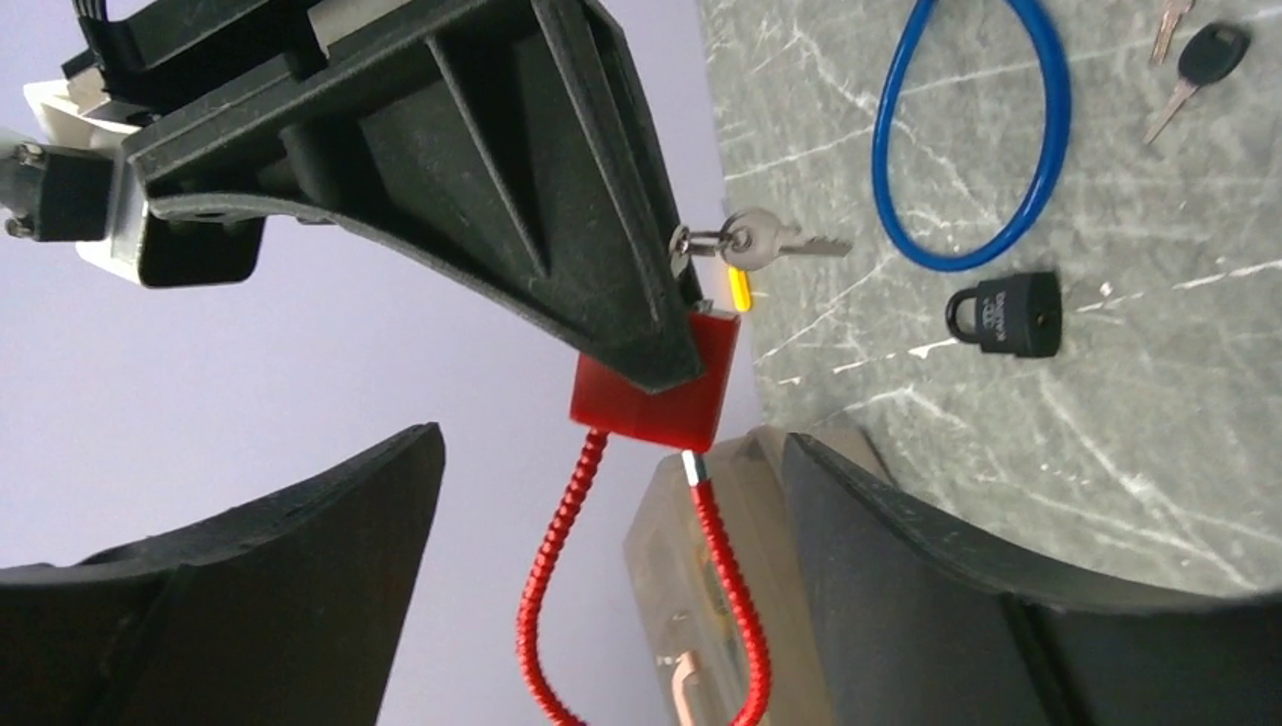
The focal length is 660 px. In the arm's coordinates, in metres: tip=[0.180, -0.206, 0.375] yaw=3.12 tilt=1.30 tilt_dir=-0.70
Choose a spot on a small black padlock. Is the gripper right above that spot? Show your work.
Small black padlock: pixel (1016, 331)
Spot straight below the gripper: (612, 443)
Offset right in the picture ≈ -0.179 m (measured in the arm's xy plane; from this camera angle, the point appears right of the landing spot)
Offset up in the picture ≈ -0.026 m (measured in the arm's xy plane; from this camera angle, the point appears above the landing spot)
Picture right, in the arm's axes = (cos(yaw), sin(yaw)) = (cos(3.12), sin(3.12)) = (-1.000, 0.022)
Picture up, in the arm's axes = (-sin(yaw), cos(yaw)) = (-0.022, -1.000)
Move = offset right × picture right + offset up × picture up = -0.179 × (-1.000, 0.022) + (-0.026) × (-0.022, -1.000) = (0.180, 0.022) m
New position = tip + move = (0.180, -0.206) + (0.180, 0.022) = (0.360, -0.184) m
Length of the move = √(0.180² + 0.022²) = 0.181 m
Lined up (within 0.02 m)? 0.181 ≥ 0.02, so no
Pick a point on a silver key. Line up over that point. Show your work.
Silver key: pixel (759, 238)
Spot straight below the gripper: (612, 443)
Offset right in the picture ≈ 0.004 m
Offset up in the picture ≈ 0.045 m
Picture right, in the arm's axes = (cos(yaw), sin(yaw)) = (cos(3.12), sin(3.12)) = (-1.000, 0.022)
Picture up, in the arm's axes = (-sin(yaw), cos(yaw)) = (-0.022, -1.000)
Move = offset right × picture right + offset up × picture up = 0.004 × (-1.000, 0.022) + 0.045 × (-0.022, -1.000) = (-0.005, -0.045) m
New position = tip + move = (0.180, -0.206) + (-0.005, -0.045) = (0.175, -0.251) m
Length of the move = √((-0.005)² + (-0.045)²) = 0.045 m
Lined up before the move (within 0.02 m)? 0.045 ≥ 0.02, so no
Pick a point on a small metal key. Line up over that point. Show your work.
Small metal key: pixel (1213, 53)
Spot straight below the gripper: (612, 443)
Offset right in the picture ≈ -0.109 m (measured in the arm's xy plane; from this camera angle, the point appears right of the landing spot)
Offset up in the picture ≈ 0.132 m
Picture right, in the arm's axes = (cos(yaw), sin(yaw)) = (cos(3.12), sin(3.12)) = (-1.000, 0.022)
Picture up, in the arm's axes = (-sin(yaw), cos(yaw)) = (-0.022, -1.000)
Move = offset right × picture right + offset up × picture up = -0.109 × (-1.000, 0.022) + 0.132 × (-0.022, -1.000) = (0.106, -0.134) m
New position = tip + move = (0.180, -0.206) + (0.106, -0.134) = (0.286, -0.340) m
Length of the move = √(0.106² + (-0.134)²) = 0.171 m
Lined up before the move (within 0.02 m)? 0.171 ≥ 0.02, so no
